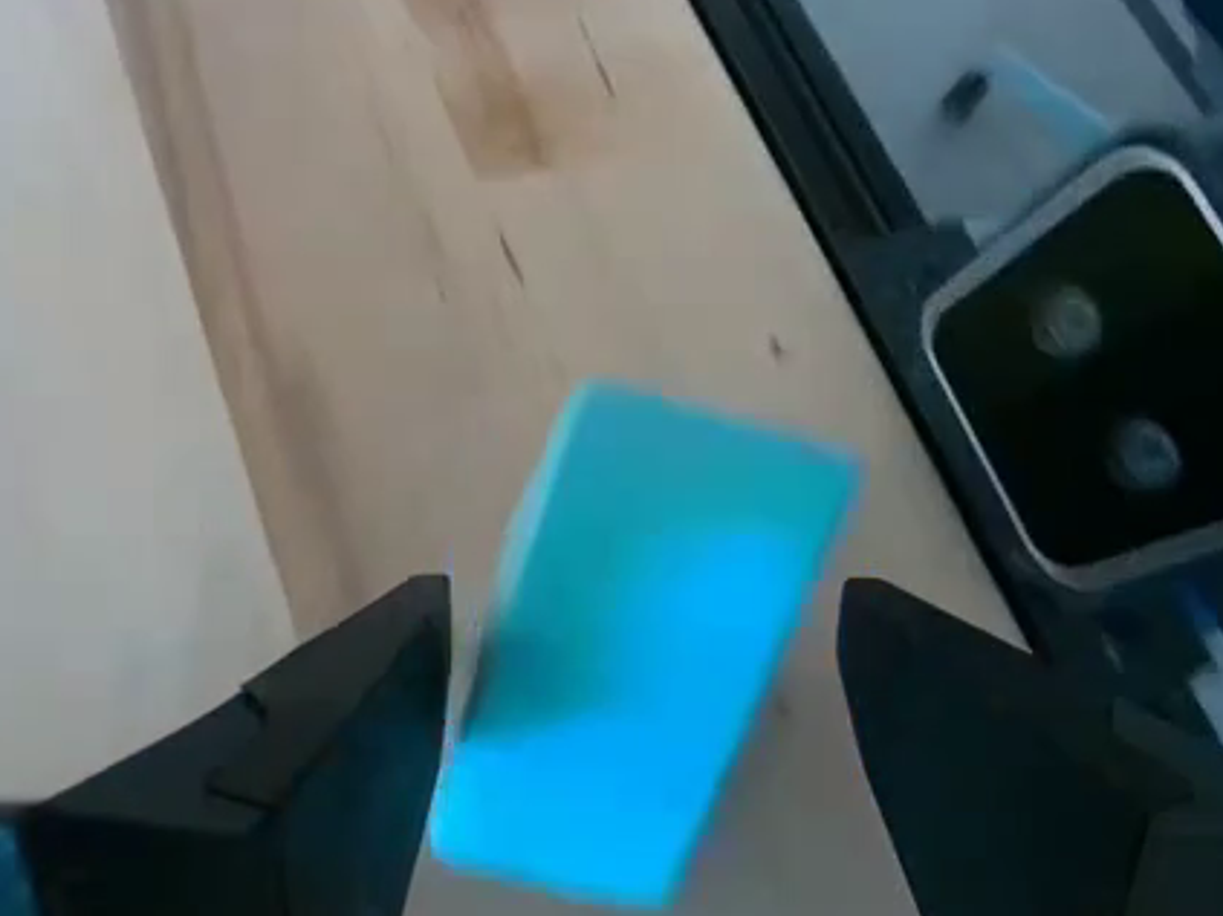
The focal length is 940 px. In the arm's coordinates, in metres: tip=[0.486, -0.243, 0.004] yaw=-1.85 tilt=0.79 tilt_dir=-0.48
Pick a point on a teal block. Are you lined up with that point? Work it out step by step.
Teal block: at (643, 671)
Where the gripper would land if lowered straight down: (662, 625)
Error right in the picture ≈ -0.006 m
Error up in the picture ≈ -0.008 m
Picture right, in the arm's axes = (cos(yaw), sin(yaw)) = (cos(-1.85), sin(-1.85)) = (-0.276, -0.961)
Picture up, in the arm's axes = (-sin(yaw), cos(yaw)) = (0.961, -0.276)
Move = error right × picture right + error up × picture up = -0.006 × (-0.276, -0.961) + (-0.008) × (0.961, -0.276) = (-0.006, 0.008) m
Target = tip + move = (0.486, -0.243) + (-0.006, 0.008) = (0.480, -0.235) m
Distance to move = √((-0.006)² + 0.008²) = 0.010 m
Lined up (within 0.02 m)? 0.010 < 0.02, so yes
